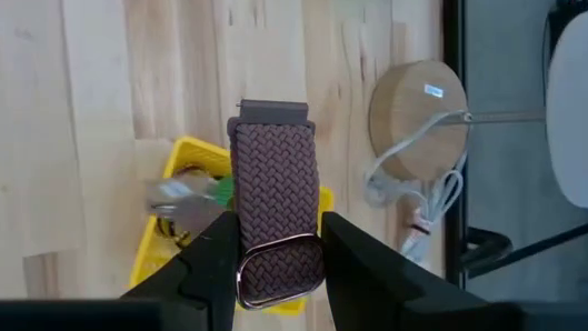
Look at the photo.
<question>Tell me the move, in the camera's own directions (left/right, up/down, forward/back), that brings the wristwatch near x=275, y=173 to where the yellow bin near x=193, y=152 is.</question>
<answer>Left 4.6 centimeters, up 1.2 centimeters and forward 17.2 centimeters.</answer>
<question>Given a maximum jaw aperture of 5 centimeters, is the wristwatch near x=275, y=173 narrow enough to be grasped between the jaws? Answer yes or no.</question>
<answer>Yes.</answer>
